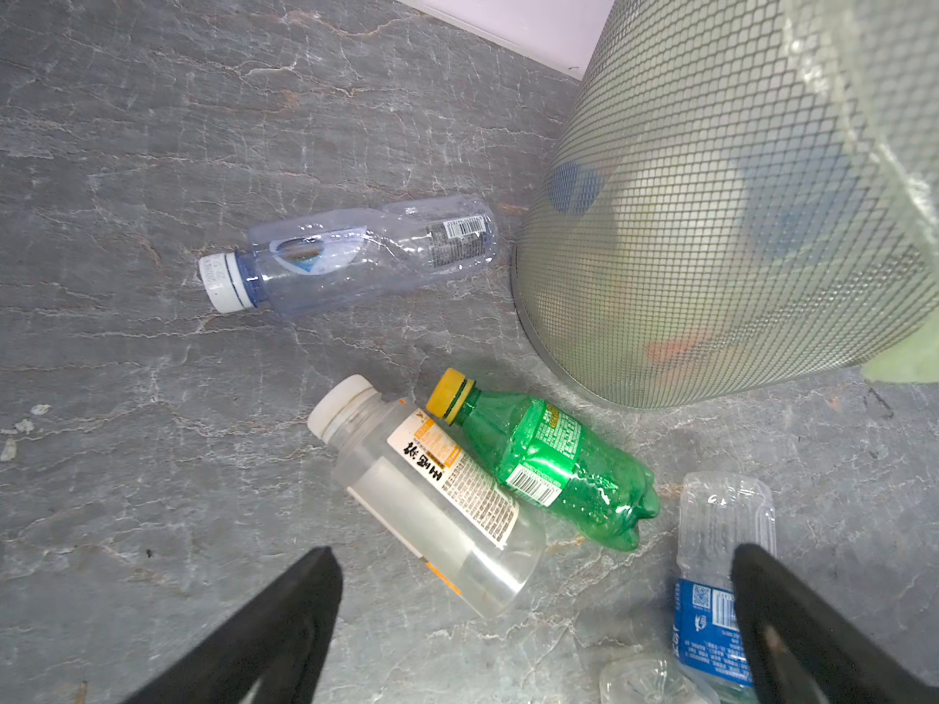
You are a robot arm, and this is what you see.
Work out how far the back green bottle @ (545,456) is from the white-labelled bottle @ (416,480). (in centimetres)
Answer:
Roughly 7.5cm in a straight line.
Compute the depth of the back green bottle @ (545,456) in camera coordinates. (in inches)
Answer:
Roughly 9.4in.
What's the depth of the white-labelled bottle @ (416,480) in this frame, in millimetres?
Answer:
Approximately 213mm.
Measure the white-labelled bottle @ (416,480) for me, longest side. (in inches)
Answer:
5.8in end to end.
